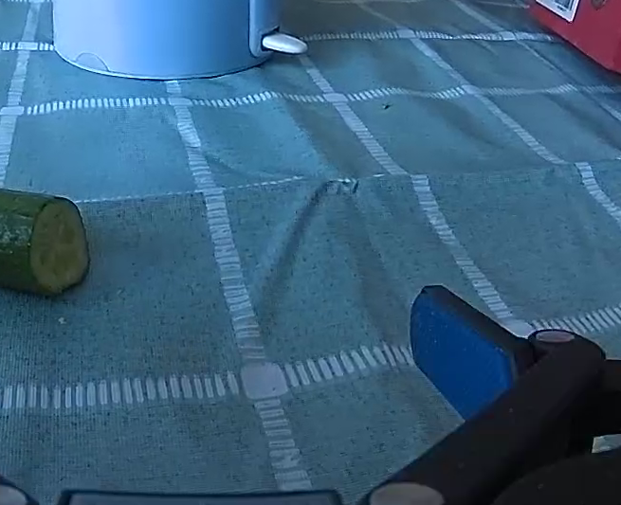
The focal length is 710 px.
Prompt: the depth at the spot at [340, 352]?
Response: About 8.7 inches.

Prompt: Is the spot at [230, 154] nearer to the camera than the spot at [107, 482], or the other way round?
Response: The spot at [107, 482].

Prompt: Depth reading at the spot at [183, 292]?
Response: About 9.4 inches.

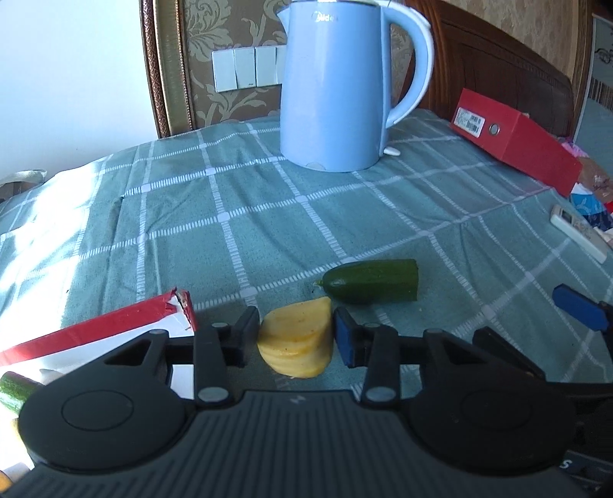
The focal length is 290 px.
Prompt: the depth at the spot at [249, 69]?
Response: About 19.8 inches.

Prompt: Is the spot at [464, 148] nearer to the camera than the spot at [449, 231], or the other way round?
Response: The spot at [449, 231].

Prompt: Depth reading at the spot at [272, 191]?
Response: About 12.9 inches.

